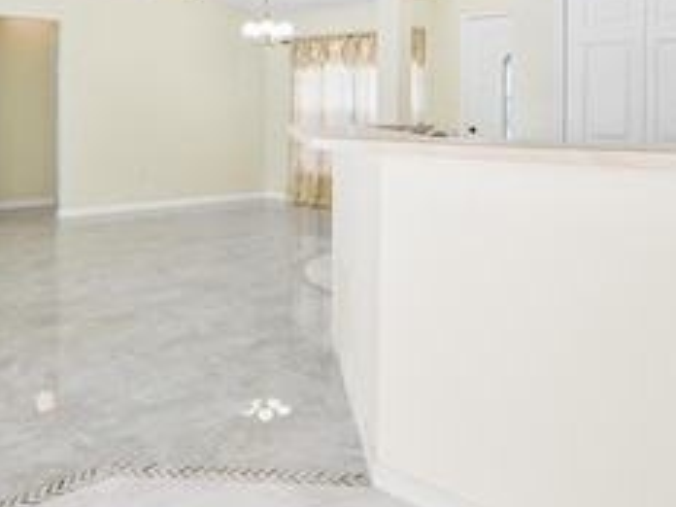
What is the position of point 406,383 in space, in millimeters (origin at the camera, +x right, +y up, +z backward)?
(180, -362, -2420)

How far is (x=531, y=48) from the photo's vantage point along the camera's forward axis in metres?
5.06

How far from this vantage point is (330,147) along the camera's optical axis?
2772mm

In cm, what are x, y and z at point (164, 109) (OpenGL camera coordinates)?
(-210, 174, -857)

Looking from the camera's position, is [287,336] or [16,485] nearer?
[16,485]

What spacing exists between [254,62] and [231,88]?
1.80 ft

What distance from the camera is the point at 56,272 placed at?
17.6 feet

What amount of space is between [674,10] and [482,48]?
2.84 metres

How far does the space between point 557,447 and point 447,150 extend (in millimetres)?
804

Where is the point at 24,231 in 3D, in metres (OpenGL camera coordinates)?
(-3.08, 0.22, -6.99)

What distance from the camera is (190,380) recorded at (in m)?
3.38

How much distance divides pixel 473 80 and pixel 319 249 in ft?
7.68

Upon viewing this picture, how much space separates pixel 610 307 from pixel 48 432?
2.00 m

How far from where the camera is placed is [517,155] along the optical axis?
1994mm

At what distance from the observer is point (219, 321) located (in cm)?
428

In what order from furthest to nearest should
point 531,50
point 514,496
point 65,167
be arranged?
point 65,167 > point 531,50 > point 514,496

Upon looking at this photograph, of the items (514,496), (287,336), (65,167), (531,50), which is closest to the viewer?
(514,496)

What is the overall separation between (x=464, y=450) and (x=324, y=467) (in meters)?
0.55

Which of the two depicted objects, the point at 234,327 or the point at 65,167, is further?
the point at 65,167

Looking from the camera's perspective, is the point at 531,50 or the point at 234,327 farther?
the point at 531,50

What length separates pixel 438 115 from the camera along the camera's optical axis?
25.7 feet

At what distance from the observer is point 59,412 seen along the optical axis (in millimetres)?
2985

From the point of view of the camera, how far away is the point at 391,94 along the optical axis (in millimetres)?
7236
